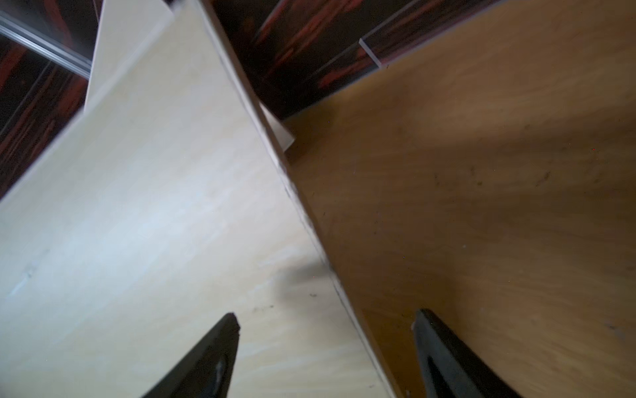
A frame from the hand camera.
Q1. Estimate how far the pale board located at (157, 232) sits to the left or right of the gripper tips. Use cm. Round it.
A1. 9 left

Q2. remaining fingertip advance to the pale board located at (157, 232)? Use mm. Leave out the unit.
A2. 39

